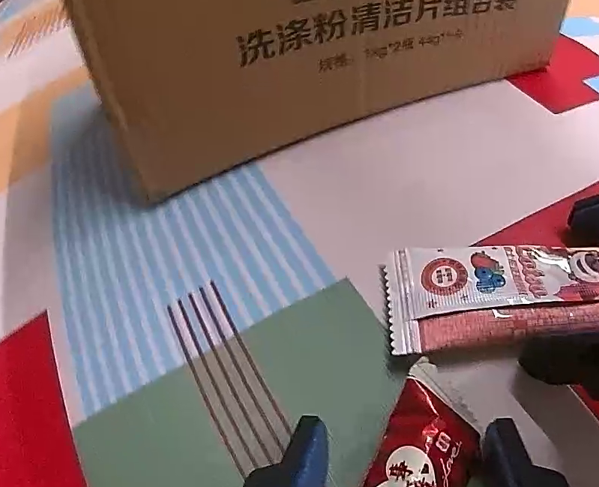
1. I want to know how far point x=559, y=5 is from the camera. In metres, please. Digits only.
0.194
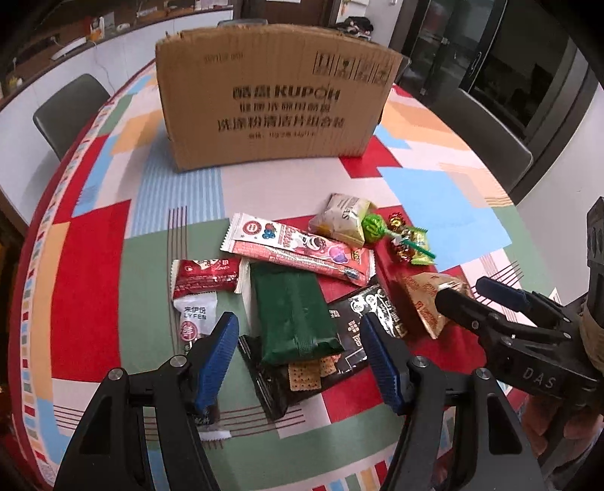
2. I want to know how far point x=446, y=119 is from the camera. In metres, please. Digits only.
0.519
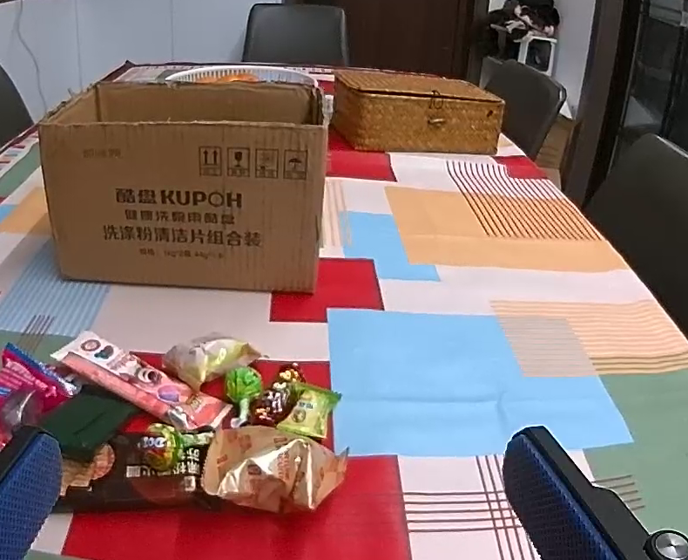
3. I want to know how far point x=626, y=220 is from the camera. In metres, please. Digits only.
0.713
